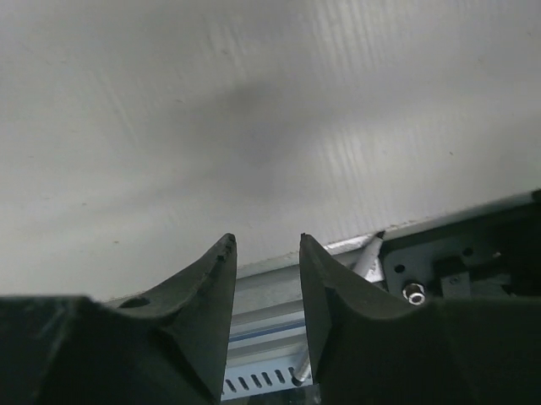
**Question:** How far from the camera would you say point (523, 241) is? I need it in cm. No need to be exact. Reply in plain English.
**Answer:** The depth of point (523, 241) is 18 centimeters.

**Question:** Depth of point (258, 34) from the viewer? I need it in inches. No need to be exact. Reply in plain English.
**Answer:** The range from the camera to point (258, 34) is 6 inches.

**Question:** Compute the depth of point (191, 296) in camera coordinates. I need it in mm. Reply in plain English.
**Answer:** From the lens, point (191, 296) is about 80 millimeters away.

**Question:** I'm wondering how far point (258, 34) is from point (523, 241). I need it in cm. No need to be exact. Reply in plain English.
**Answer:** Straight-line distance, point (523, 241) to point (258, 34): 18 centimeters.

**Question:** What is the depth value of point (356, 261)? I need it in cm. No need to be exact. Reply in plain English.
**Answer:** Point (356, 261) lies at roughly 21 centimeters from the camera.

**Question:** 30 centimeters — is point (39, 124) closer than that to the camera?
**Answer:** yes

